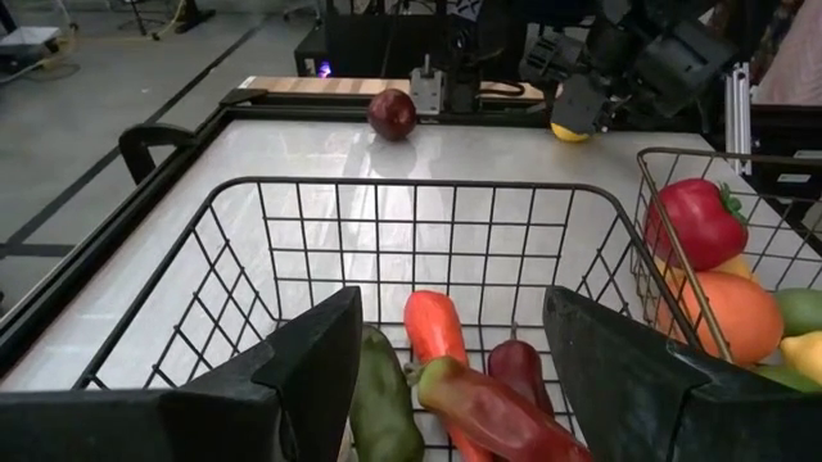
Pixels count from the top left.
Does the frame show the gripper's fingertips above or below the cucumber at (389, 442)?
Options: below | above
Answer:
above
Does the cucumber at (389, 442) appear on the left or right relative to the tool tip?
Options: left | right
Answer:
left
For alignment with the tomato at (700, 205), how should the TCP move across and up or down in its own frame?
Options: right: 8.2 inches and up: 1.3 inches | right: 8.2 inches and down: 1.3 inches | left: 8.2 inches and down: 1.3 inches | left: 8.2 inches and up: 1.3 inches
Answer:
right: 8.2 inches and down: 1.3 inches
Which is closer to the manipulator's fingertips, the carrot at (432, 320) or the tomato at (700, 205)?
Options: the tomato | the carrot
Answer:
the carrot
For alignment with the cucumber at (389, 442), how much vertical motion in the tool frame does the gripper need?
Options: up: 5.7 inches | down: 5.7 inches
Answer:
down: 5.7 inches
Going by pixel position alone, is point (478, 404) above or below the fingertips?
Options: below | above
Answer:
below
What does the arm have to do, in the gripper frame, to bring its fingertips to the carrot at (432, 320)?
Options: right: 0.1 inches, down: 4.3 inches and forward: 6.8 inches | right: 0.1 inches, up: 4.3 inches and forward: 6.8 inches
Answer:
right: 0.1 inches, down: 4.3 inches and forward: 6.8 inches
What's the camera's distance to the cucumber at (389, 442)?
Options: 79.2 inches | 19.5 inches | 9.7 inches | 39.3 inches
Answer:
9.7 inches
